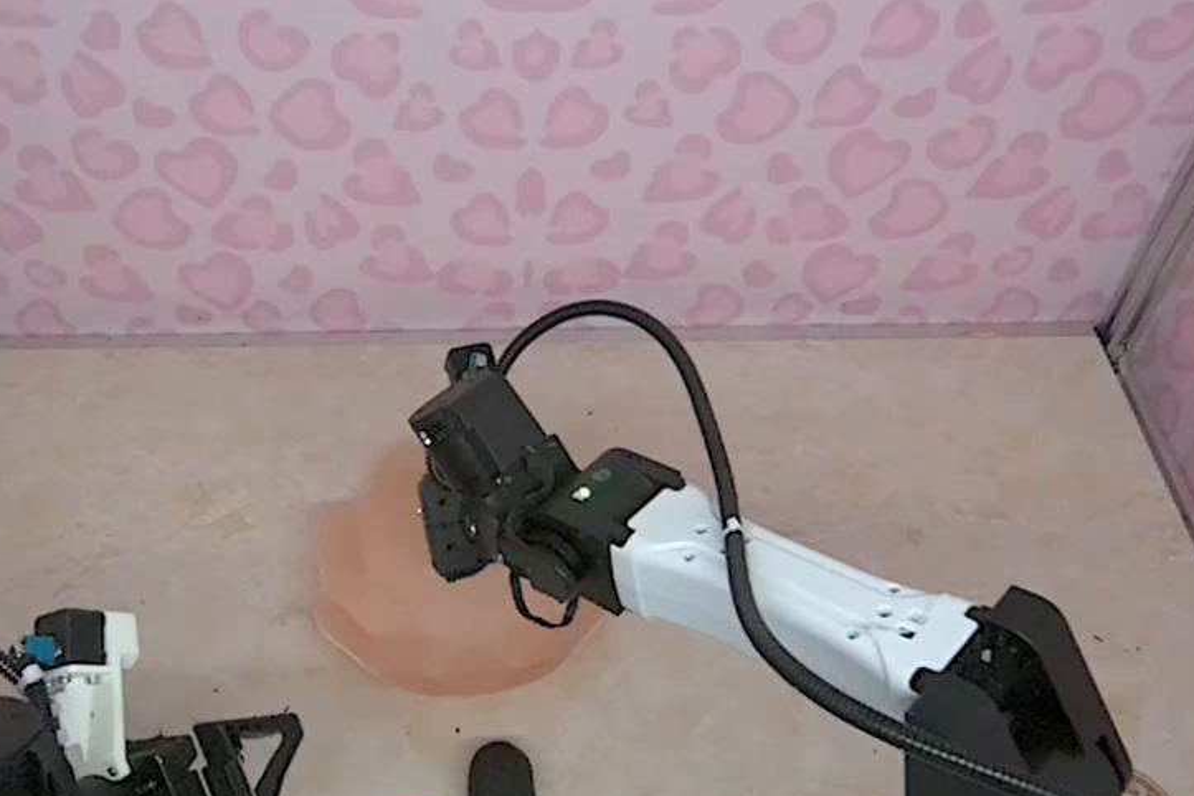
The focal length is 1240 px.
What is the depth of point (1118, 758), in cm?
56.1
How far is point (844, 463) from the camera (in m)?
1.138
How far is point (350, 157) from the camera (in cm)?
111.6
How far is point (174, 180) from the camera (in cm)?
113.1
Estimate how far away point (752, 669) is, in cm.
99.3
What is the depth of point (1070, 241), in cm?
118.9
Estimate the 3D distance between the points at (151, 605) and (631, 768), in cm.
42.0
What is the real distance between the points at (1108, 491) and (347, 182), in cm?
74.6
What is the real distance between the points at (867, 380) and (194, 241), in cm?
66.3
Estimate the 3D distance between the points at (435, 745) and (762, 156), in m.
0.595
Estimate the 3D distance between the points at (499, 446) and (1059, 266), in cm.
77.4
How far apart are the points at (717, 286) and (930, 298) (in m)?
0.215
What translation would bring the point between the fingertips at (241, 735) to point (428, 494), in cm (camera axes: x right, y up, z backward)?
10.9, 14.1, -8.8
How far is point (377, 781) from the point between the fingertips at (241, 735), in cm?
21.9
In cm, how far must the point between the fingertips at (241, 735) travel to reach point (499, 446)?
23.4
